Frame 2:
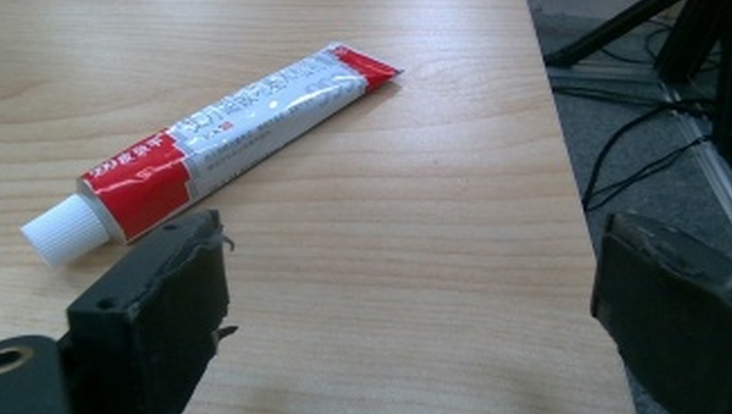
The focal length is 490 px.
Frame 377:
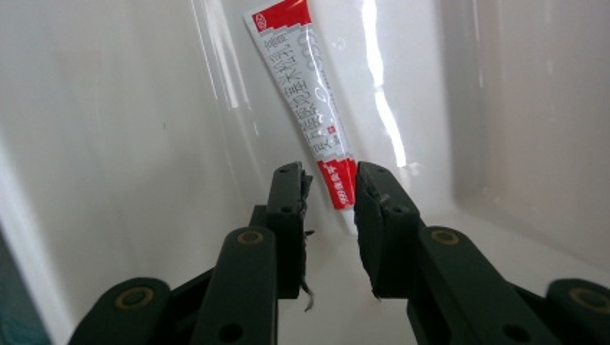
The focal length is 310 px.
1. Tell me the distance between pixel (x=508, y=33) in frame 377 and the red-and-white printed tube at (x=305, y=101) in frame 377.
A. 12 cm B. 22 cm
A
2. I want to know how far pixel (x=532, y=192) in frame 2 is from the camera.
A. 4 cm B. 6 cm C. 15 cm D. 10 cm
C
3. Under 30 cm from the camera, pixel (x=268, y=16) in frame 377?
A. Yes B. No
A
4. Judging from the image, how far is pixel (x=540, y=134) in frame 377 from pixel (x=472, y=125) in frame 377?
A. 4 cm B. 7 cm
A
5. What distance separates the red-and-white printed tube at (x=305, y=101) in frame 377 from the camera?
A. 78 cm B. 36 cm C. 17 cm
C
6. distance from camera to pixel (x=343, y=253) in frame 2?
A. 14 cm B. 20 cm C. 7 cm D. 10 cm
A
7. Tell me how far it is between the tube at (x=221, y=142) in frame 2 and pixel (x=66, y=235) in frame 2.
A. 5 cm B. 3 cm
A
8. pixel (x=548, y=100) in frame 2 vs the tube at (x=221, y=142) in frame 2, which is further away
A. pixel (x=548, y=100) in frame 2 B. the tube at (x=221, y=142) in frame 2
A
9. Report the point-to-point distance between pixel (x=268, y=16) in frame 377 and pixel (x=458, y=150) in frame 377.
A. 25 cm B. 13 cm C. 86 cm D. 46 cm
B
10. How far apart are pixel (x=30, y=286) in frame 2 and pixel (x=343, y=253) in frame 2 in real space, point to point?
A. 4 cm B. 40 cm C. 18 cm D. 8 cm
D
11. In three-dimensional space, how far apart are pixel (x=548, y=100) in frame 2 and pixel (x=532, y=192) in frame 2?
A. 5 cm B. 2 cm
A
